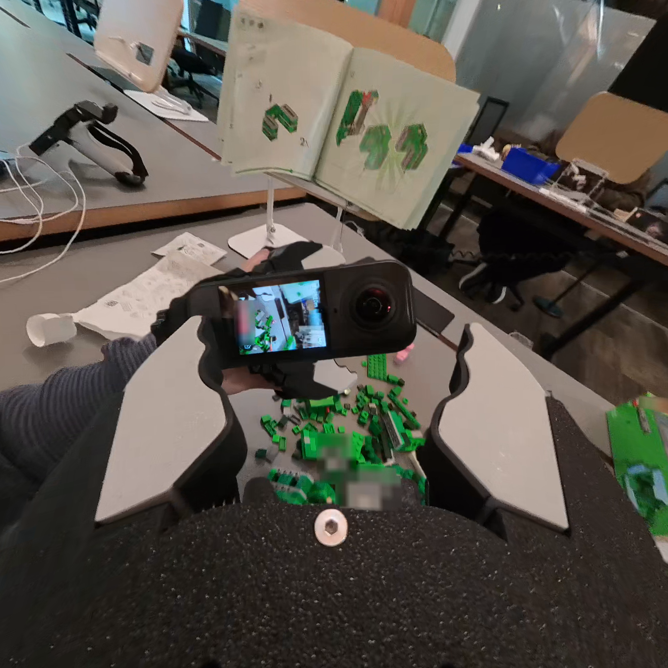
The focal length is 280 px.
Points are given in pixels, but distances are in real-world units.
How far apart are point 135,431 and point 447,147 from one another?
511 millimetres

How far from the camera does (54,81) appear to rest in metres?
0.782

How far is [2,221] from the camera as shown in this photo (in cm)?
37.6

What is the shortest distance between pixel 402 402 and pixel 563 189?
1.822 meters

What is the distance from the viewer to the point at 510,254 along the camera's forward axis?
1.564m

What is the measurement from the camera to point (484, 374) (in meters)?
0.089

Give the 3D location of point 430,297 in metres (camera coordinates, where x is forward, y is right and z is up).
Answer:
(0.656, 0.226, 0.086)

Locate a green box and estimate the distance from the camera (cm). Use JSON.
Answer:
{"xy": [643, 452], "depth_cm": 42.9}

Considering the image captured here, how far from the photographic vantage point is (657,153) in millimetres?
1079

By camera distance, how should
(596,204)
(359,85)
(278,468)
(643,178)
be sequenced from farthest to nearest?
(643,178), (596,204), (359,85), (278,468)

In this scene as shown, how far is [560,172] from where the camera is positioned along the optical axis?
159.7 cm

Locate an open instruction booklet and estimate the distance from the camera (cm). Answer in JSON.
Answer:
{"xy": [325, 119], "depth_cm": 42.3}

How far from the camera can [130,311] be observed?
0.384m

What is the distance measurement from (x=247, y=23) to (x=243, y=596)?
63.1 centimetres

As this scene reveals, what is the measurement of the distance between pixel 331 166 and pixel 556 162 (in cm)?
181.0

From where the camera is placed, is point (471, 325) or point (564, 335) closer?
point (471, 325)

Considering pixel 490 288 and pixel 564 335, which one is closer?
pixel 564 335

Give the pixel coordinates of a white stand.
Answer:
(267, 242)

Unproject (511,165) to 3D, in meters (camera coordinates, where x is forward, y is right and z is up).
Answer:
(1.503, 0.951, 0.904)

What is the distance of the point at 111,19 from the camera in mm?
778
